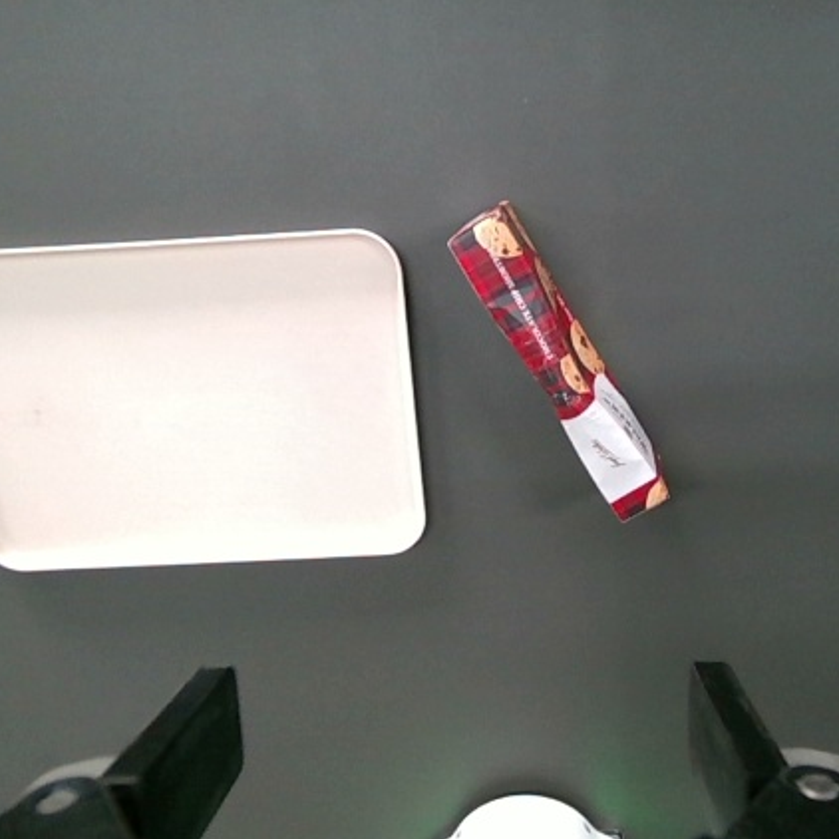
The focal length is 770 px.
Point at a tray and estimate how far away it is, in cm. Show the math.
Position in the image: (171, 402)
Edges: (157, 242), (175, 563)
Size in the image = sqrt((175 - 157)^2 + (563 - 242)^2) = 322 px
True size: about 25.7 cm
Distance = focal length * true size / size in the image = 770 * 25.7 / 322 = 61.5 cm
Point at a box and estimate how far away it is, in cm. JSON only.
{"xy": [559, 360], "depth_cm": 50.5}
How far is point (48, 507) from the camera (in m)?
0.62
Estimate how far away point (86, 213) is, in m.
0.55
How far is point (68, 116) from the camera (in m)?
0.53
